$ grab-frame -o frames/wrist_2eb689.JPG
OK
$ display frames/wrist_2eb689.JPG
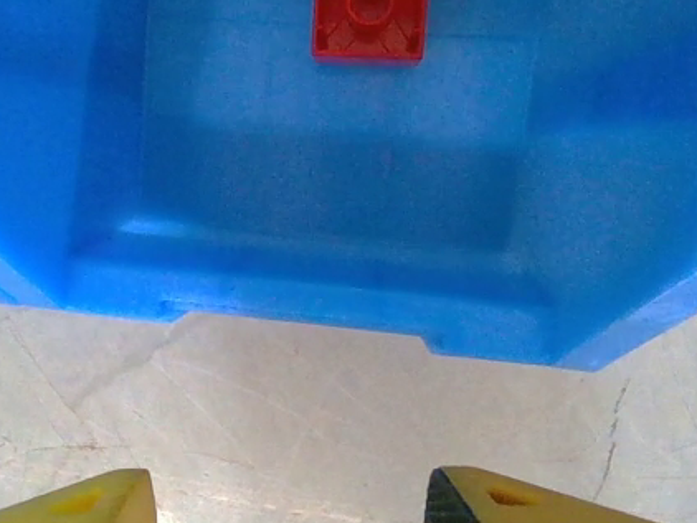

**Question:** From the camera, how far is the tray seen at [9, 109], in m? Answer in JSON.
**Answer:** {"result_m": 0.132}

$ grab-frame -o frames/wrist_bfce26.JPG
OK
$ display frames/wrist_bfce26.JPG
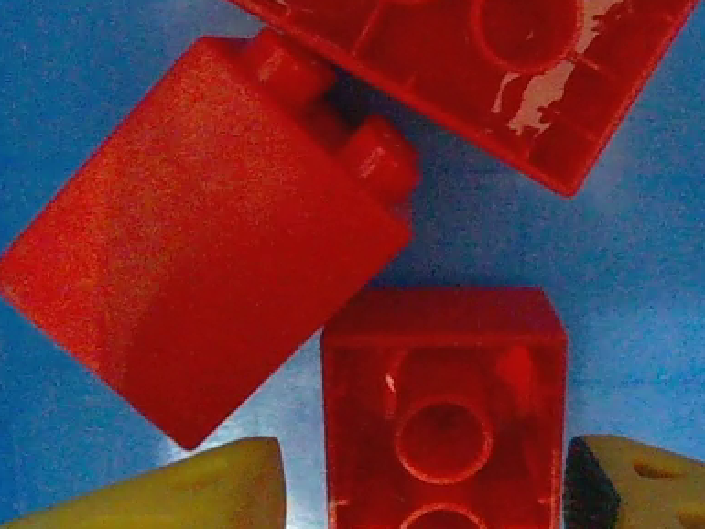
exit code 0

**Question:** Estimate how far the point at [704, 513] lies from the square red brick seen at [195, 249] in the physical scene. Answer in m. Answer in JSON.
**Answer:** {"result_m": 0.060}

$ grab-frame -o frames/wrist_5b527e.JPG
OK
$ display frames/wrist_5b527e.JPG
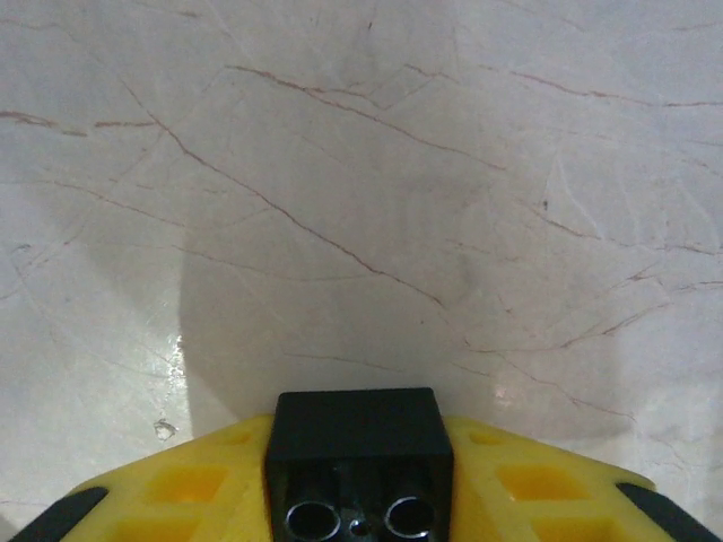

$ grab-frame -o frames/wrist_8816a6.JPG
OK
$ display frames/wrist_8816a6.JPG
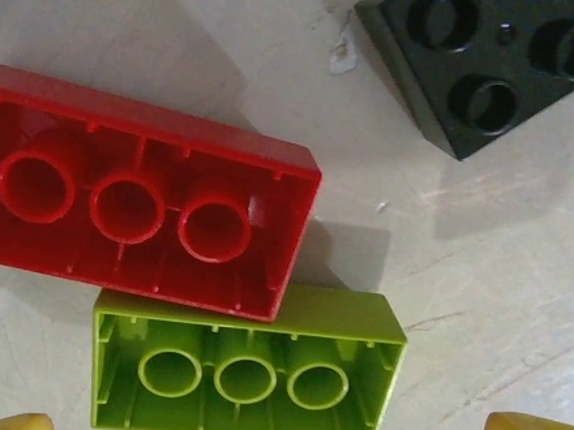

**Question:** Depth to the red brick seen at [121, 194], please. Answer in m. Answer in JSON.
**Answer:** {"result_m": 0.095}

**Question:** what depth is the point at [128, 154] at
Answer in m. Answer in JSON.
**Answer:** {"result_m": 0.098}

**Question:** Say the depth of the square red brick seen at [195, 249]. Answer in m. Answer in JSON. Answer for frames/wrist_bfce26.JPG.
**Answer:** {"result_m": 0.083}

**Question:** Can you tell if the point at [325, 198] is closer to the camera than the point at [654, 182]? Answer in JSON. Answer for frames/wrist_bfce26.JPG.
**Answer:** {"result": true}

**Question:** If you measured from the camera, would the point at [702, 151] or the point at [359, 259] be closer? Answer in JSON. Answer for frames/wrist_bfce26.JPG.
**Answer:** {"result": "point at [359, 259]"}

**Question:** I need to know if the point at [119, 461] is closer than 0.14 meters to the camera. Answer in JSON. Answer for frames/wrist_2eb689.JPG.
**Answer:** {"result": false}

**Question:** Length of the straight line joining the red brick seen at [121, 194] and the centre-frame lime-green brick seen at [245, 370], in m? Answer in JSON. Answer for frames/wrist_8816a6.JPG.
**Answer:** {"result_m": 0.048}

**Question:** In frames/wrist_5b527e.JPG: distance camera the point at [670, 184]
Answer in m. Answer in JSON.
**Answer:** {"result_m": 0.080}

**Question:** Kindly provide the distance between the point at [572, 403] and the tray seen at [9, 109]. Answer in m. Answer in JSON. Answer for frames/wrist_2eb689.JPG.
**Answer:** {"result_m": 0.195}

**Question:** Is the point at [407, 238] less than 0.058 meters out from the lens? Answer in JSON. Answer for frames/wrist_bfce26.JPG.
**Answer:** {"result": false}

